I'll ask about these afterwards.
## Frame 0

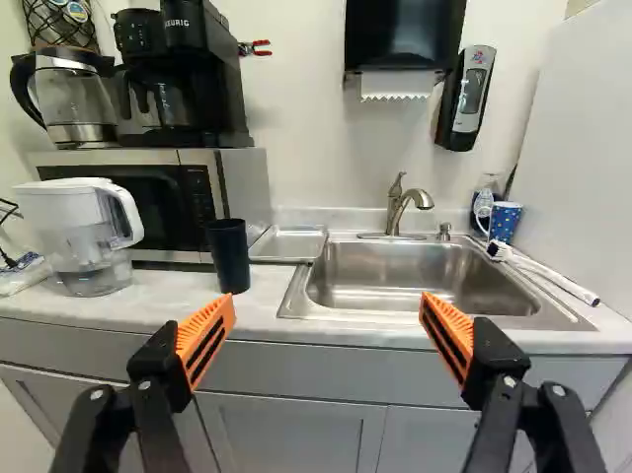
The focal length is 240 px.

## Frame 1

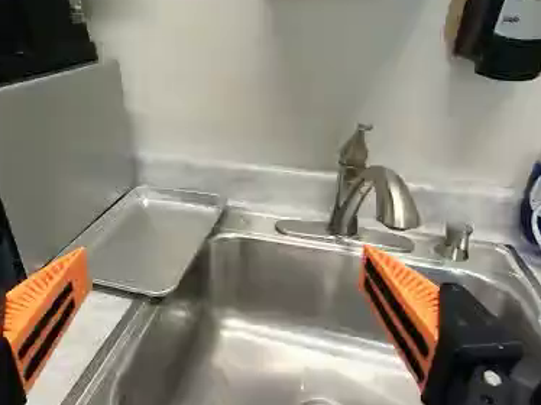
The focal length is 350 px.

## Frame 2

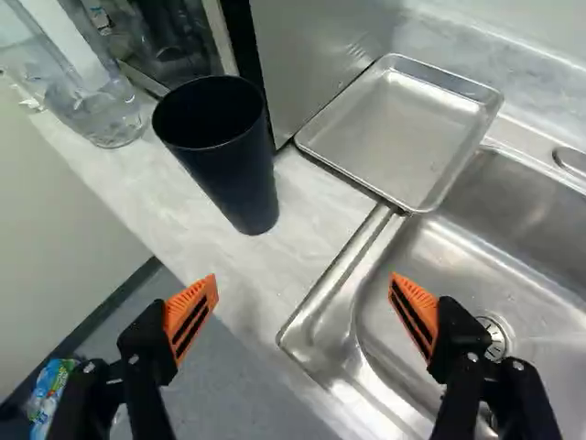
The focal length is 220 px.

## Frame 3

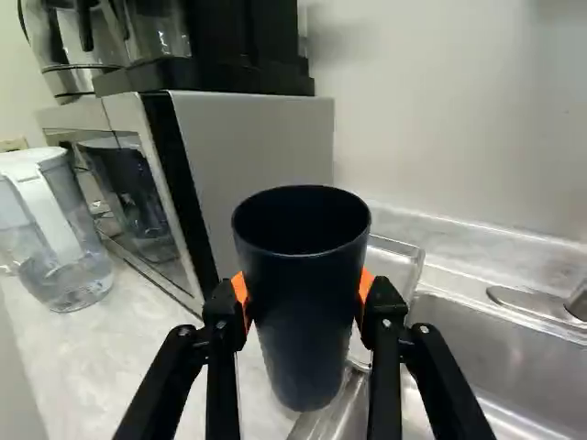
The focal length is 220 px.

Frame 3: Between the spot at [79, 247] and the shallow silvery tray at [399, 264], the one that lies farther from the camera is the shallow silvery tray at [399, 264].
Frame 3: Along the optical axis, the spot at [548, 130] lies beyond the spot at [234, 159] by 6.3 centimeters.
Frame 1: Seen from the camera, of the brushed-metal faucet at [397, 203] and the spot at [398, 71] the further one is the spot at [398, 71].
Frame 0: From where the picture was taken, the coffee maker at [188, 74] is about 60.8 centimeters away.
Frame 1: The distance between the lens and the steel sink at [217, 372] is 66.6 centimeters.
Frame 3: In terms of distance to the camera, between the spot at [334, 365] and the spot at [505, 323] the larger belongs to the spot at [505, 323].
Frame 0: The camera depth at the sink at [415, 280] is 88.8 centimeters.
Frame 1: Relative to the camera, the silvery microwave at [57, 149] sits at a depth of 52.4 centimeters.
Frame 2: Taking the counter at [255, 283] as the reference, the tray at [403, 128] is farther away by 9.3 centimeters.
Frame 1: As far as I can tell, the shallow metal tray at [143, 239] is 66.5 centimeters from the camera.
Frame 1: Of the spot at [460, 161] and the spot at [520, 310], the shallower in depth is the spot at [520, 310].
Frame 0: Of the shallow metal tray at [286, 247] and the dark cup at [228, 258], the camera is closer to the dark cup.
